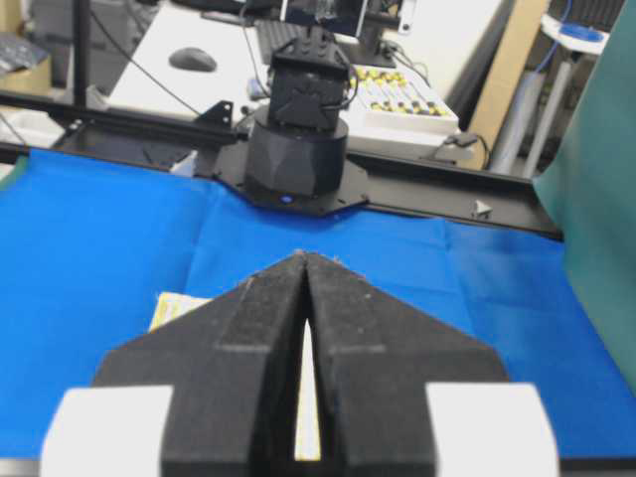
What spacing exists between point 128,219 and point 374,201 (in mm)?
301

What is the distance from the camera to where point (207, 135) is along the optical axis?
2.950 ft

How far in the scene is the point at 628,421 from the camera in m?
0.545

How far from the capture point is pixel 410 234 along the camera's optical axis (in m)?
0.760

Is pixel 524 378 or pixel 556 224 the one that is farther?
pixel 556 224

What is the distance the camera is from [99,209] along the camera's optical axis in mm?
715

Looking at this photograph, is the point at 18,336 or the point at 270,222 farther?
the point at 270,222

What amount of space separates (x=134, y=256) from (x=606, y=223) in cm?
47.8

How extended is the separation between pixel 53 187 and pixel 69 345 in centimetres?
27.5

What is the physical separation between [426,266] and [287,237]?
0.512ft

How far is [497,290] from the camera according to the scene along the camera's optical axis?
2.235 feet

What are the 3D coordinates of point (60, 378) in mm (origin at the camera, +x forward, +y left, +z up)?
(502, 197, -101)

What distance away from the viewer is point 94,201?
728 millimetres

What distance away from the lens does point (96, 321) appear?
0.564 meters

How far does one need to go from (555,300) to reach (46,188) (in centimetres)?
57.7

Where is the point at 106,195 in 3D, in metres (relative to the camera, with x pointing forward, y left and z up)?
(0.742, 0.238, 0.060)

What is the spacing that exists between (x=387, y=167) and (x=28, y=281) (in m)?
0.503

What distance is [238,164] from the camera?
80.4 centimetres

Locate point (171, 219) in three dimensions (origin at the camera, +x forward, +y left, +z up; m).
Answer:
(0.716, 0.158, 0.032)

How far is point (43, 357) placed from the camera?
0.519 metres

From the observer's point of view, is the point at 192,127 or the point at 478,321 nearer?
the point at 478,321
